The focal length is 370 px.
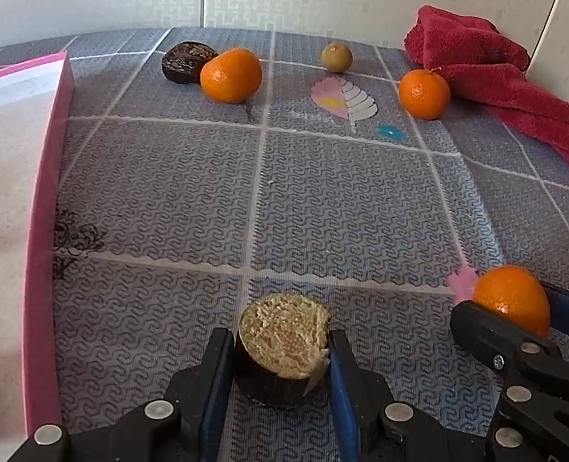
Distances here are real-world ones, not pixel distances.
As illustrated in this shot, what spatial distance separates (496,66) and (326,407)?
11.41 inches

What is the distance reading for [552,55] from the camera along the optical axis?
0.341m

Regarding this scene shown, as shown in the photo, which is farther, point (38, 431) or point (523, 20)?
point (523, 20)

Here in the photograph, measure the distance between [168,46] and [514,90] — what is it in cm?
29.7

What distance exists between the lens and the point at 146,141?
196 millimetres

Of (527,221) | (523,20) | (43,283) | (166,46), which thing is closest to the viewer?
(43,283)

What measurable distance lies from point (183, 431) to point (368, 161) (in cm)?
17.4

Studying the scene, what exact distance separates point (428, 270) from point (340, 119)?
0.121m

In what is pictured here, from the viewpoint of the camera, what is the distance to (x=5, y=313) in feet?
0.382

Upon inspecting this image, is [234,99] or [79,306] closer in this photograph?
[79,306]

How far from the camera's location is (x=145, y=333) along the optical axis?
4.88 inches

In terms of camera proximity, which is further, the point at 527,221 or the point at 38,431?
the point at 527,221

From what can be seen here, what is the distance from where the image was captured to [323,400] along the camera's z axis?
0.117 m

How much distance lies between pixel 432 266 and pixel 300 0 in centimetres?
29.8

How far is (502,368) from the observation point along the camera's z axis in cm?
10.1

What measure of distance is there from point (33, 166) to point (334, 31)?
0.312 meters

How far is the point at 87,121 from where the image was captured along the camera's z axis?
205 millimetres

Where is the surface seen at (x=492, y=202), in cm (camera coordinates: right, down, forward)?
(12.5, -1.8, 19.8)

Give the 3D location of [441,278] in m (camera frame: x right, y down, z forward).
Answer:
(0.071, 0.021, 0.157)

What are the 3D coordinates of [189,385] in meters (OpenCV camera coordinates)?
(-0.023, 0.038, 0.084)

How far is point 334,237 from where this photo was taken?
0.166 metres

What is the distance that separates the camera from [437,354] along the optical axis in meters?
0.133

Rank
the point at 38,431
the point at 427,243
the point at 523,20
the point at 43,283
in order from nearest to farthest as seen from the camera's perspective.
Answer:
1. the point at 38,431
2. the point at 43,283
3. the point at 427,243
4. the point at 523,20
